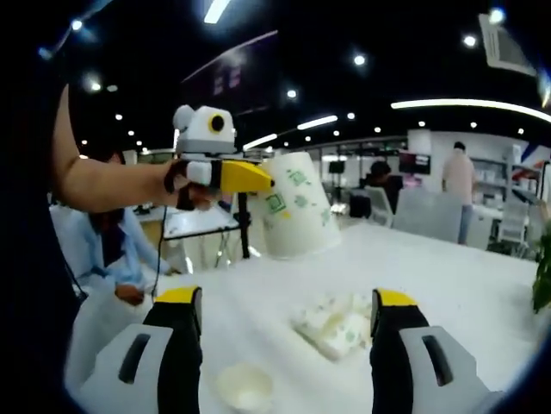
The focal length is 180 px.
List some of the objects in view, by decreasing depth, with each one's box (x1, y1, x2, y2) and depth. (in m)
- computer monitor: [329, 161, 344, 174], 4.745 m
- computer monitor: [399, 152, 430, 175], 2.352 m
- office chair: [365, 186, 393, 228], 2.097 m
- computer monitor: [180, 32, 279, 121], 0.524 m

